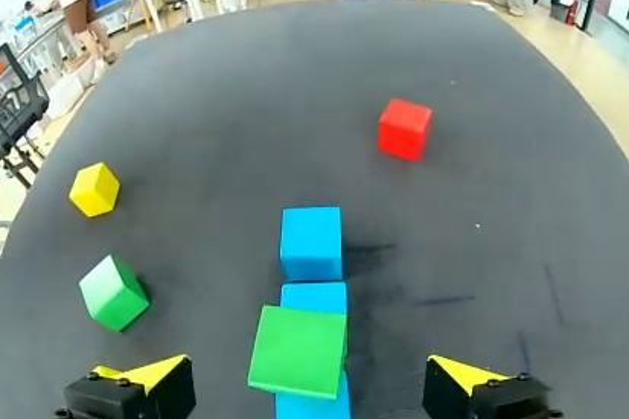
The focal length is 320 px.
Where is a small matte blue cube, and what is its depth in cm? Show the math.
Location: (308, 229)
Edge pixels: (280, 244), (340, 244)
Size in the image = 340 − 280 = 60 px
Actual size ≈ 2.9 cm
Distance = focal length × actual size / size in the image = 320 × 2.9 / 60 = 15.5 cm
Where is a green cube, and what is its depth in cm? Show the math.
Location: (299, 346)
Edge pixels: (255, 345), (343, 357)
Size in the image = √((343 − 255)² + (357 − 345)²) = 89 px
Actual size ≈ 3.0 cm
Distance = focal length × actual size / size in the image = 320 × 3.0 / 89 = 10.8 cm
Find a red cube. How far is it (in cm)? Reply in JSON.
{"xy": [404, 125], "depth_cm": 20.0}
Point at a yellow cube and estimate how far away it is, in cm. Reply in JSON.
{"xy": [95, 189], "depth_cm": 20.4}
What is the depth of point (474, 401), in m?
0.07
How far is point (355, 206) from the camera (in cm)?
20.4
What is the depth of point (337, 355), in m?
0.10
